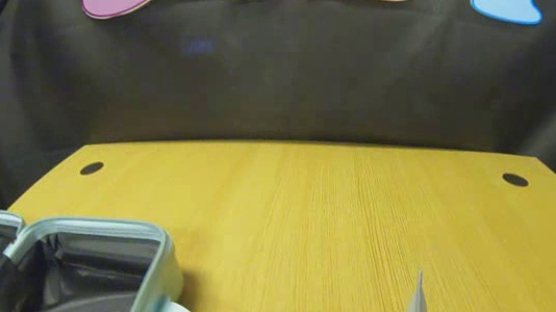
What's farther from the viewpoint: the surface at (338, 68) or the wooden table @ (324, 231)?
The surface at (338, 68)
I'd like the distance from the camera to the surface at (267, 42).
60.1 cm
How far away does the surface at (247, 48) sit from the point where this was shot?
61.3 cm
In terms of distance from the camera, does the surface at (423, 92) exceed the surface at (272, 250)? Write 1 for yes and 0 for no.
1
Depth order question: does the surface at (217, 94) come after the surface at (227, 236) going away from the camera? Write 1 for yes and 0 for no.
1
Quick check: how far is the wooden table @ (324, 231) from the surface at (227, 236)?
11.9 cm
